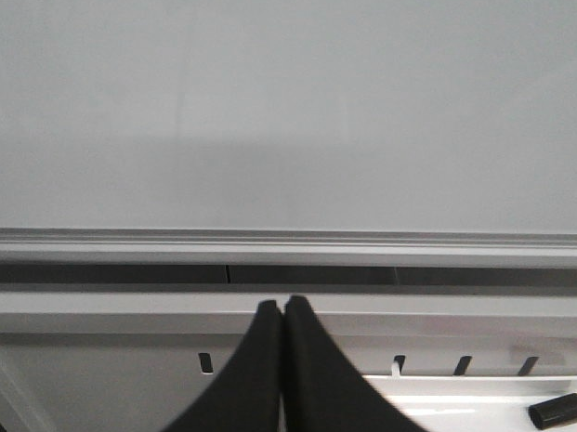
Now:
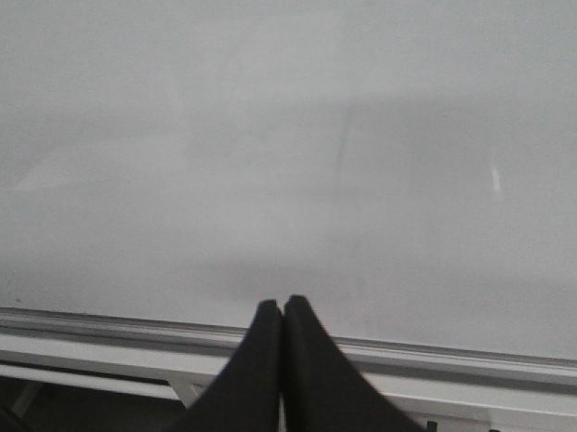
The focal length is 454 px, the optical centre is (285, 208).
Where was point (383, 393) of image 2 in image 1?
[219, 315]
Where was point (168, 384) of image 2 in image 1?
out of view
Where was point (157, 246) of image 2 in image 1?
out of view
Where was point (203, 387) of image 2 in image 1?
out of view
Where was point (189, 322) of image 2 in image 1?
out of view
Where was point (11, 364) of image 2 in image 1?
out of view
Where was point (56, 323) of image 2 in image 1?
out of view
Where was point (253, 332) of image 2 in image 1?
on the gripper
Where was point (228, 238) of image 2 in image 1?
[12, 109]
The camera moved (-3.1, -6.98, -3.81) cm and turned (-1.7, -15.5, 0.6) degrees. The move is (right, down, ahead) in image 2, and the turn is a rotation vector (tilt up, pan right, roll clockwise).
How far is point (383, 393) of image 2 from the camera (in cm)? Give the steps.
In image 1: (219, 315)
Lens distortion: small
Corrected for the turn = (219, 315) rotated by (1.7, 15.5, -0.6) degrees = (344, 301)
Shift in y = 301 − 393 = -92 px
Pixels from centre = 301 − 208 = 93 px
Depth = (focal length × move down − pixels from centre × move ahead) / shift = (454 × (-6.98) − 93 × (-3.81)) / (-92) = (-3168.92 − (-354.33)) / (-92) = -2814.59 / (-92) = 30.6 cm
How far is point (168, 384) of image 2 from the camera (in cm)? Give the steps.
In image 1: out of view, so can't triangulate
Depth ≈ 37.2 cm
